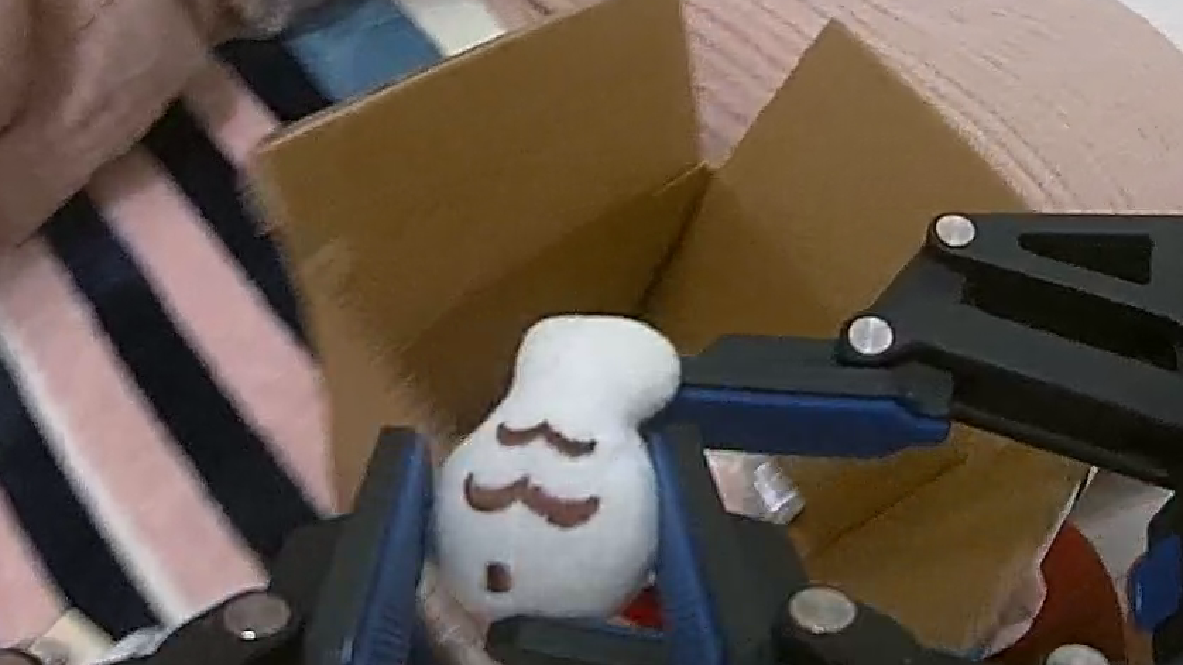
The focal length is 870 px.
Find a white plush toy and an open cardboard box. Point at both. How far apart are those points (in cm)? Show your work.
White plush toy: at (555, 500), depth ≈ 10.5 cm
Open cardboard box: at (541, 175), depth ≈ 24.8 cm
Gap in the image plane ≈ 4.9 cm
Depth gap = 24.8 − 10.5 = 14.3 cm
Distance = √(gap in the image plane² + depth gap²) = √(4.9² + 14.3²) = 15.1 cm
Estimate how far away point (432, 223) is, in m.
0.23
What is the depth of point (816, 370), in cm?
12.6
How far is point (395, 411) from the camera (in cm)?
16.7
